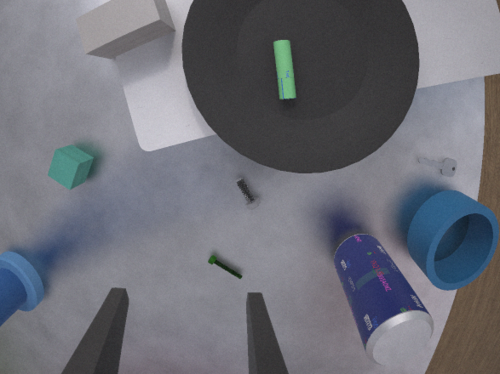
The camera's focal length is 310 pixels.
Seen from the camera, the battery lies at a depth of 245 mm.
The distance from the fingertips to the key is 289 mm.
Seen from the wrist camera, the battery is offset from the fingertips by 66 mm to the right.
